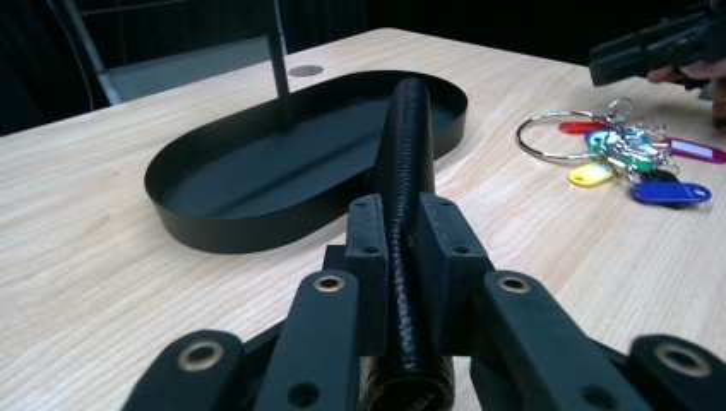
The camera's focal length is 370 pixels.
deeper of the surface at [297, 204] and the surface at [541, 156]:
The surface at [541, 156]
the surface at [17, 124] / the surface at [541, 156] distance:
154 cm
the surface at [297, 204] to the surface at [110, 358] dist:
13 cm
the surface at [189, 122] observed depth:
41 cm
viewer distance to the surface at [110, 358]:
19 cm
range to the surface at [439, 137]:
31 cm
further back: the surface at [59, 149] or the surface at [17, 124]:
The surface at [17, 124]
the surface at [189, 122] to the surface at [439, 137] straight line:
28 cm
